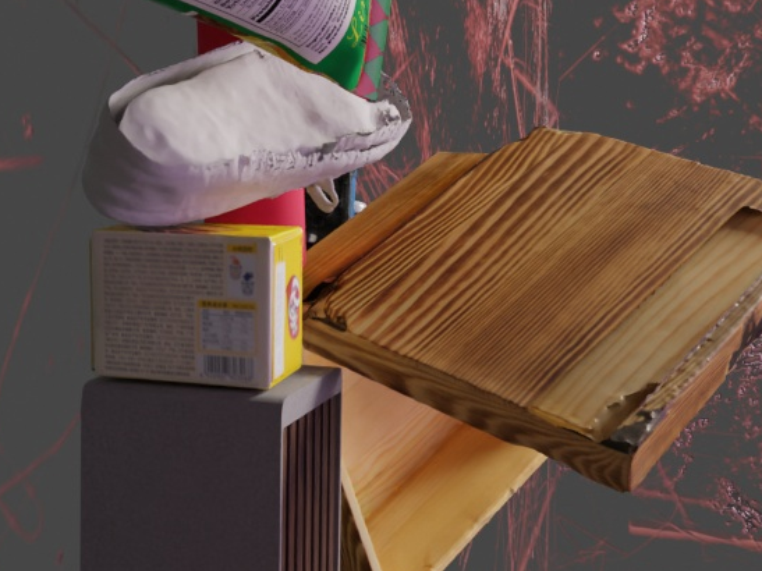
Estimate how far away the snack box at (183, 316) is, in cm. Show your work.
Edges: (91, 306), (302, 306)
Actual span ≈ 11.6 cm
Apparent span = 302 - 91 = 211 px
Focal length ≈ 1280 px
Depth = focal length × actual span / apparent span = 1280 × 11.6 / 211 = 70.4 cm
